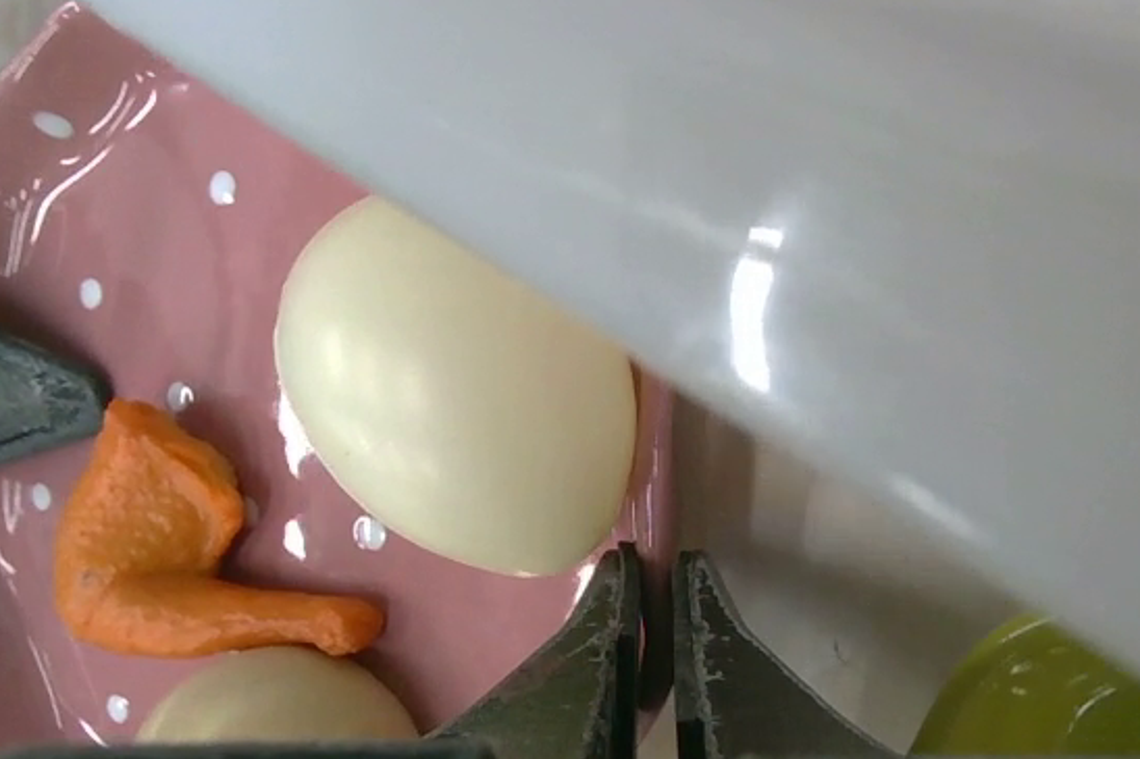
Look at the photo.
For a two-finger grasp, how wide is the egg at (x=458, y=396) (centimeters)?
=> 4.0 centimeters.
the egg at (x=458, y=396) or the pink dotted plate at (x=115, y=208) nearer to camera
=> The egg.
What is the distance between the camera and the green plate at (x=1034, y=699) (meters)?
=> 0.112 meters.
